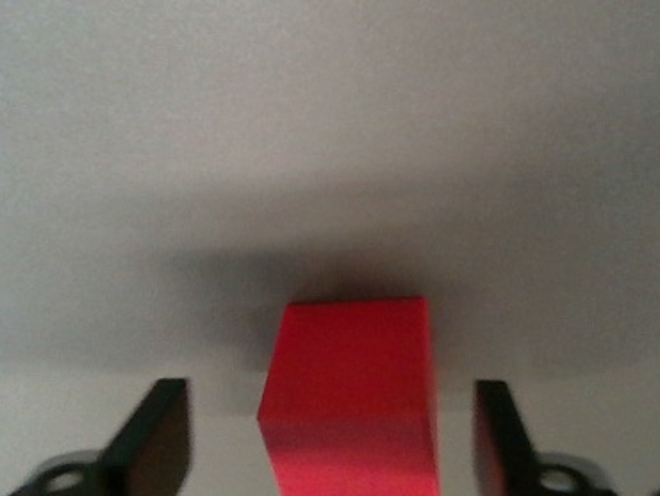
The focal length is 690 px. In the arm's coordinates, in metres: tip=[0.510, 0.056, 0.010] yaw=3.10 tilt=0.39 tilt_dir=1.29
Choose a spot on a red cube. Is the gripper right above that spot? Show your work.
Red cube: pixel (354, 407)
Where the gripper would land: (331, 440)
Gap right in the picture ≈ 0.008 m
Gap up in the picture ≈ 0.028 m
Picture right, in the arm's axes = (cos(yaw), sin(yaw)) = (cos(3.10), sin(3.10)) = (-0.999, 0.042)
Picture up, in the arm's axes = (-sin(yaw), cos(yaw)) = (-0.042, -0.999)
Move = gap right × picture right + gap up × picture up = 0.008 × (-0.999, 0.042) + 0.028 × (-0.042, -0.999) = (-0.009, -0.028) m
Target = tip + move = (0.510, 0.056) + (-0.009, -0.028) = (0.501, 0.028) m
Distance to move = √((-0.009)² + (-0.028)²) = 0.029 m
Lined up (within 0.02 m)? 0.029 ≥ 0.02, so no
